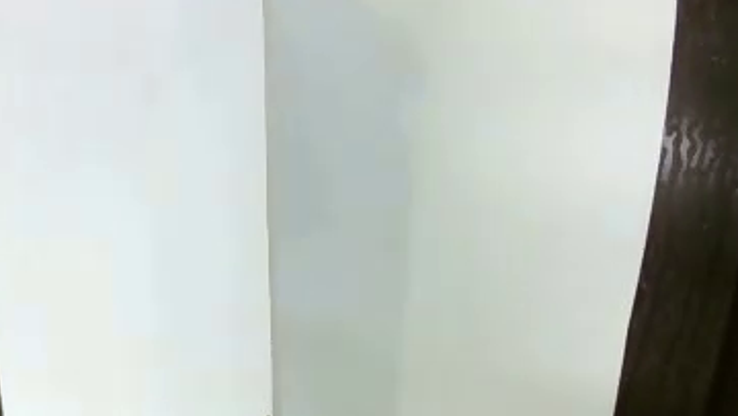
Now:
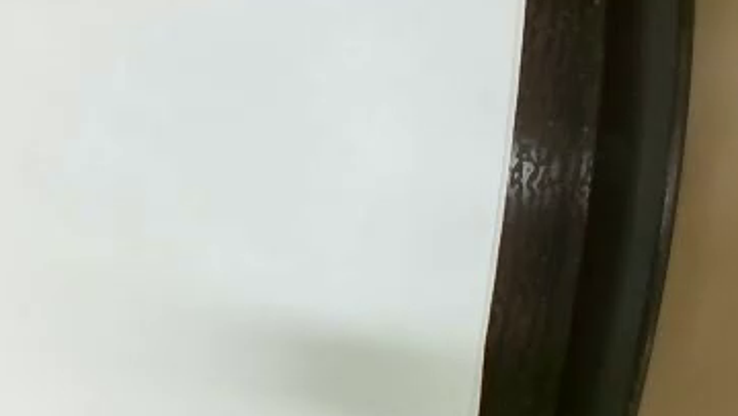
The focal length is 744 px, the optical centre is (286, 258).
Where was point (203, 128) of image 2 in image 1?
[296, 61]
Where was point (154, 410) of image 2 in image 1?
[235, 387]
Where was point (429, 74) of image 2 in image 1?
out of view
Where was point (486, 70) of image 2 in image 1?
out of view
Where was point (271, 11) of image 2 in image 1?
out of view
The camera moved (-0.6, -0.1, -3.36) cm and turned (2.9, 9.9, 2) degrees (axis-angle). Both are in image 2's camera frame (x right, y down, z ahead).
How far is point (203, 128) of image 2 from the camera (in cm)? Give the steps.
In image 1: (296, 61)
Lens distortion: small
Without the rotation = (296, 61) rotated by (-2.9, -9.9, -2) degrees = (161, 101)
Parallax in x = 161 - 203 = -42 px
Pixels from centre = 161 - 286 = -125 px
Depth = (focal length * move right - pixels from centre * move ahead) / parallax = (744 * (-0.6) - (-125) * (-3.36)) / (-42) = (-446.4 - 420) / (-42) = -866.4 / (-42) = 20.6 cm
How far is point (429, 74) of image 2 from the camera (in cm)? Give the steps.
In image 1: out of view, so can't triangulate
Depth ≈ 18.0 cm
